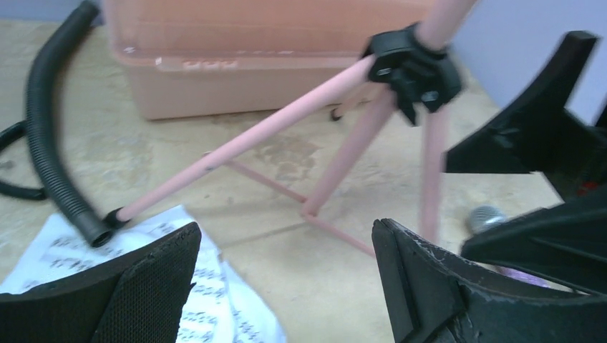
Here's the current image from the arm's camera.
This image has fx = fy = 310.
Q1. Flicking between left and right images of a stereo camera here, which would appear to jump less: the black ribbed hose at pixel column 44, row 136 or the black leg hub at pixel column 411, row 61?
A1. The black ribbed hose

Q2. If you kept only the pixel columns with index above width / 2, would the black ribbed hose at pixel column 44, row 136 still be visible?
A2. No

Q3. Does moving the black ribbed hose at pixel column 44, row 136 a short way to the left in the image take it farther from the black leg hub at pixel column 411, row 61?
A3. Yes

Q4. If the robot shifts sideways to the camera's left, does it go away from or toward the black leg hub at pixel column 411, row 61?
A4. Away from

